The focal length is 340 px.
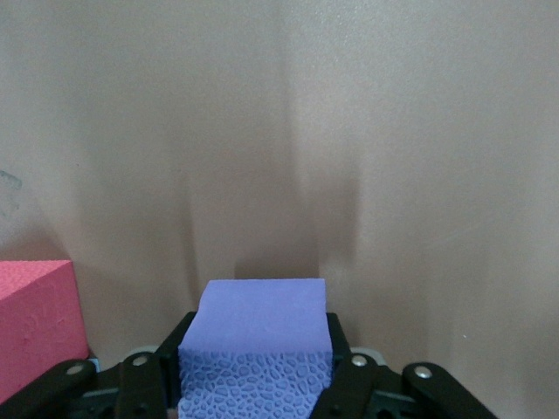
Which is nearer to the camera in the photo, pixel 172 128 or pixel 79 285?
pixel 172 128

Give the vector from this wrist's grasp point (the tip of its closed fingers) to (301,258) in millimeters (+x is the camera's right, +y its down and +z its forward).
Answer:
(21, -38, 18)

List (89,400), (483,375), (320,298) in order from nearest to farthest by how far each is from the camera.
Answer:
(89,400)
(320,298)
(483,375)

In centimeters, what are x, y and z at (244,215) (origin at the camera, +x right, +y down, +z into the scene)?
(-2.0, 0.1, 17.8)

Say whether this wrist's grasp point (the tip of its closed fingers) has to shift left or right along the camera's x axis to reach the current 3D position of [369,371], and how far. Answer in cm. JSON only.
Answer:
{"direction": "right", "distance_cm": 3.9}

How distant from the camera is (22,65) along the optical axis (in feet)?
0.54

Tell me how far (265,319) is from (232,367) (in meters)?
0.02

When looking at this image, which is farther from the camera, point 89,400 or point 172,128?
point 172,128

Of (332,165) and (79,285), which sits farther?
(79,285)

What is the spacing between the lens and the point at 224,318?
13.9 cm

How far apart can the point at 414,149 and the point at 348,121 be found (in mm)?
36

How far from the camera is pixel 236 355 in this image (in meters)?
0.12

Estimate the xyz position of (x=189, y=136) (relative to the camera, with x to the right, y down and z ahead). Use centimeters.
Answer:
(-4.7, -3.9, 17.0)

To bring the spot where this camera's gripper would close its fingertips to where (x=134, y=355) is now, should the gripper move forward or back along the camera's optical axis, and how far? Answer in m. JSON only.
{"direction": "back", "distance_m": 0.048}

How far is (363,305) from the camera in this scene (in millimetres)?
187

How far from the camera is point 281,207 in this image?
0.18 m

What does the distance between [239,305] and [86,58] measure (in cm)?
14.0

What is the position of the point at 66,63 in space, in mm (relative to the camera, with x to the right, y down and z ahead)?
(-105, -73, 164)

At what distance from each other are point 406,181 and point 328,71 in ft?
0.22

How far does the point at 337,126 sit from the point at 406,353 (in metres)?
0.13

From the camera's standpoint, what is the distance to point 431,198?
173mm

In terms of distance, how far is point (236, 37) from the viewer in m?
0.16

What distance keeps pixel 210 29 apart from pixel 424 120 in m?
0.11

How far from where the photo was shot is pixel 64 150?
0.569ft

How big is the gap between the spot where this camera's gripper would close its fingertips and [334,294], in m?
0.05

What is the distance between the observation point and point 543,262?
178 millimetres

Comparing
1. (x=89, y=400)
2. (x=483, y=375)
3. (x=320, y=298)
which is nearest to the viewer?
(x=89, y=400)
